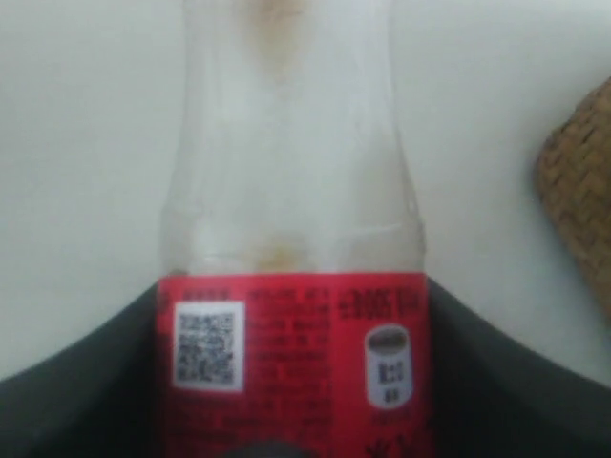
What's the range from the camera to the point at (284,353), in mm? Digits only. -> 84
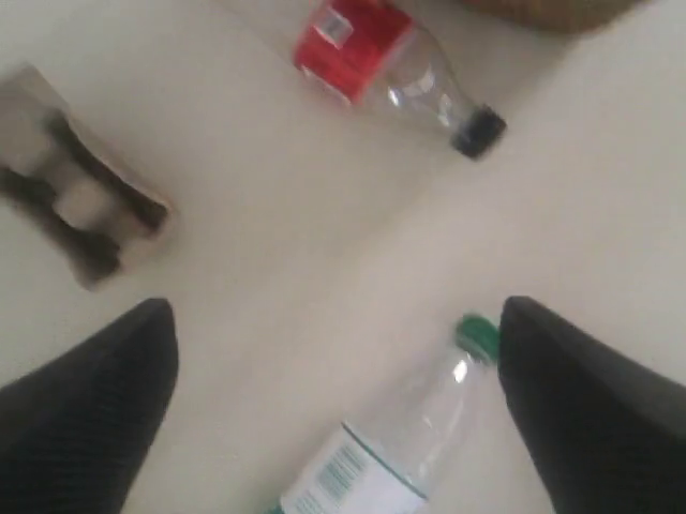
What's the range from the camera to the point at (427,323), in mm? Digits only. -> 340
